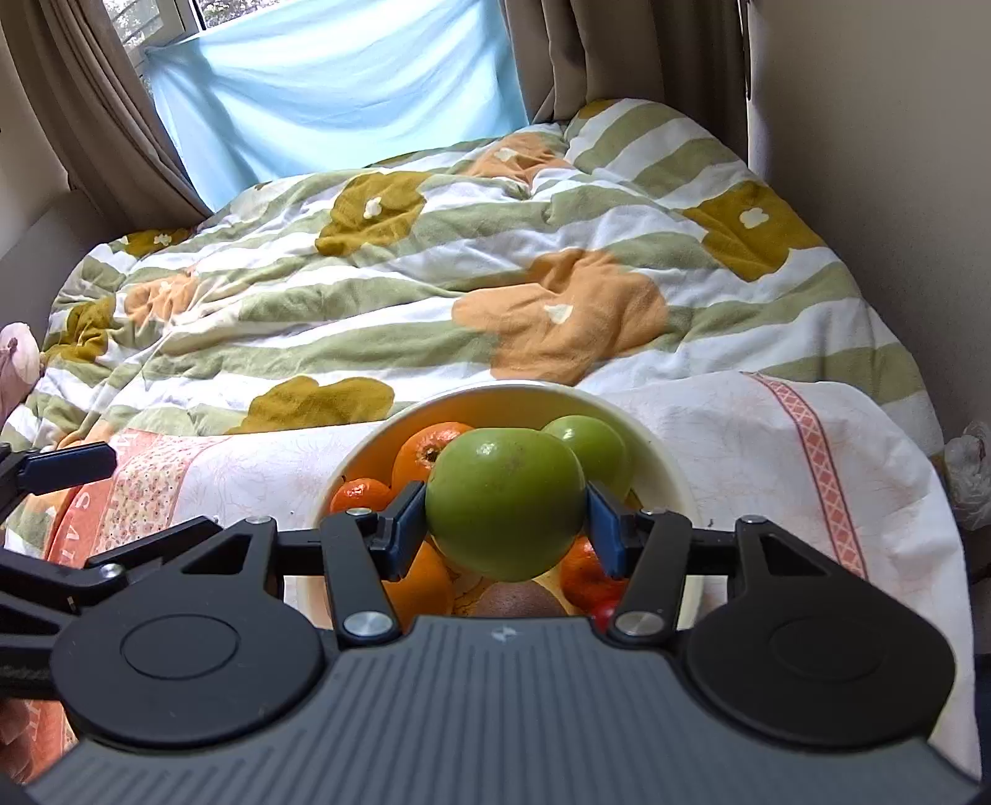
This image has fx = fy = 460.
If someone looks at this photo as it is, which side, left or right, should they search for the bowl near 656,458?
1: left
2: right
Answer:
2
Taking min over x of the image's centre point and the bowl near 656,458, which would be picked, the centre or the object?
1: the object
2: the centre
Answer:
2
